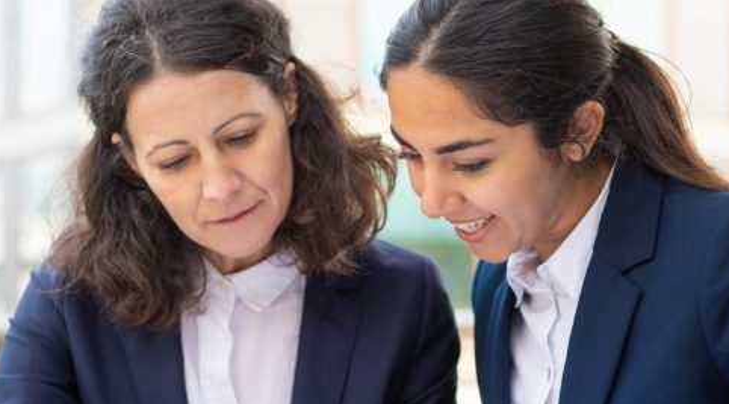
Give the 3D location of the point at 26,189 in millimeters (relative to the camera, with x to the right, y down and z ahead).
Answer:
(-3092, -108, 12673)

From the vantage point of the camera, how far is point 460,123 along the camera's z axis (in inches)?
62.9

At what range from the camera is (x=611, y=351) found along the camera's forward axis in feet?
5.12

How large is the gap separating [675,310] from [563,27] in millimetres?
371

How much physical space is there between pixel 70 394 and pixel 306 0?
33.1ft

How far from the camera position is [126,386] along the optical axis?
1886 mm

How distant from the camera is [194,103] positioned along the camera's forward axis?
1.77 meters

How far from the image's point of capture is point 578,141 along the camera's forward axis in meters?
1.69

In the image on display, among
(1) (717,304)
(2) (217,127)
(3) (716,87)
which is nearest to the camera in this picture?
(1) (717,304)

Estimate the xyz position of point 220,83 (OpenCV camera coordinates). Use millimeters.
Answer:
(-187, -153, 1789)

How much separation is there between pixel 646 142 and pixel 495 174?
0.23 meters

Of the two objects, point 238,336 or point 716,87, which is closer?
point 238,336

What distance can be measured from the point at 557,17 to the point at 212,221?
0.53 metres

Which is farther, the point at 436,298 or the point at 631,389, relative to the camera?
the point at 436,298

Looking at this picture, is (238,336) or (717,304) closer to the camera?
(717,304)

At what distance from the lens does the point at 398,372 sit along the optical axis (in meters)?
1.93

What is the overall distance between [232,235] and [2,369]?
37 cm

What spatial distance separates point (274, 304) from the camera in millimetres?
1993

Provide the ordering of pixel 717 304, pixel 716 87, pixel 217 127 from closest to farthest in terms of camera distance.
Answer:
pixel 717 304
pixel 217 127
pixel 716 87

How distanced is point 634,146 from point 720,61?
40.3 ft

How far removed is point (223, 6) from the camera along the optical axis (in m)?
1.85

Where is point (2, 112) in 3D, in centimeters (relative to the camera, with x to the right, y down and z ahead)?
(-339, -83, 1299)
